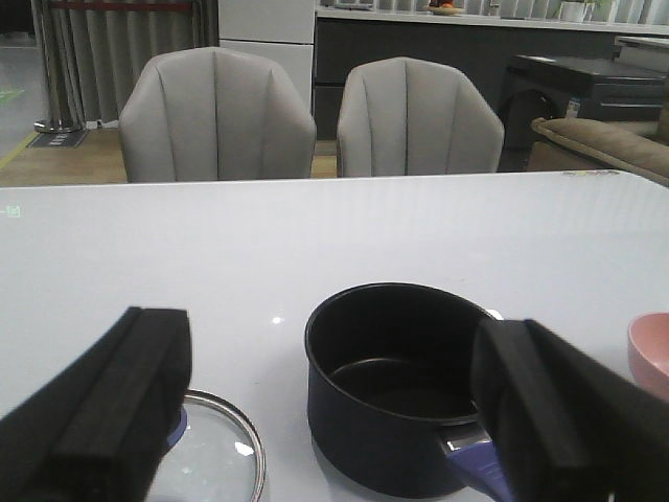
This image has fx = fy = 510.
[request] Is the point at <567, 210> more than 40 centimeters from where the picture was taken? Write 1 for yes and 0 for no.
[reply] 1
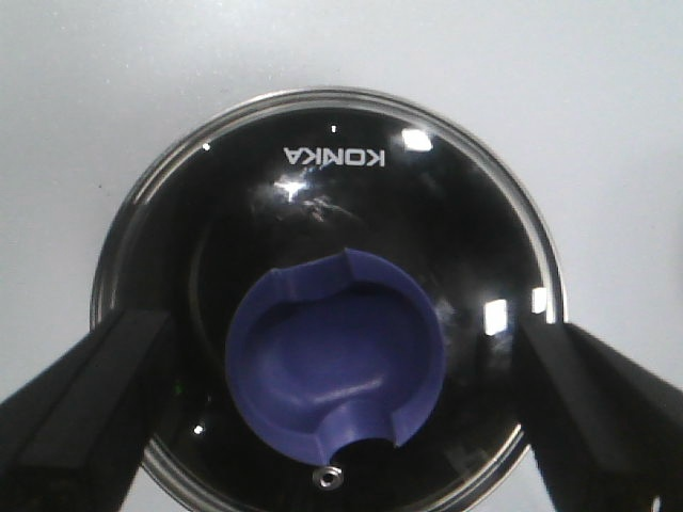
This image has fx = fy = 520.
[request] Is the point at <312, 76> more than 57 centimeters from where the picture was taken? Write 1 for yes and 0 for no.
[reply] 0
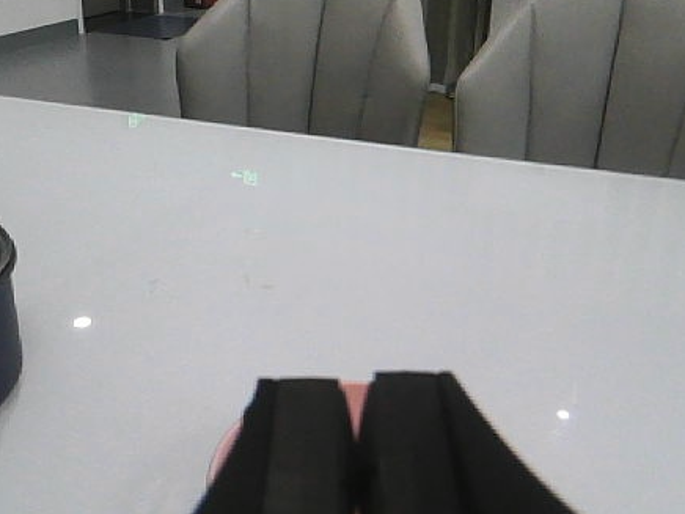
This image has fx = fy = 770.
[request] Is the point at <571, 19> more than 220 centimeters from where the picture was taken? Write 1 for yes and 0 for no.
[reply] 0
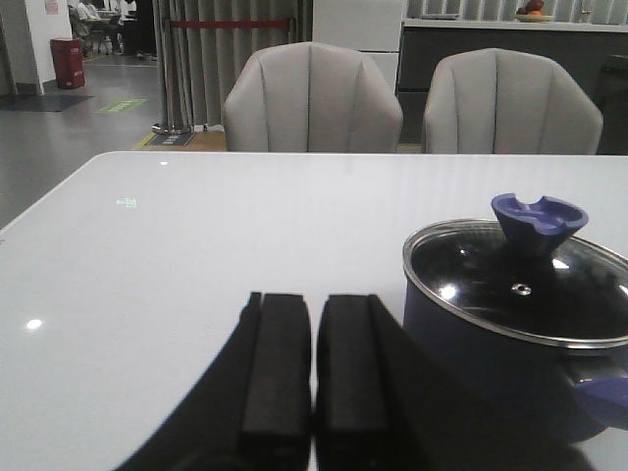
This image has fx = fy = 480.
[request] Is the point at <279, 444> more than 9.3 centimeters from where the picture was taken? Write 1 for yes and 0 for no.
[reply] 0
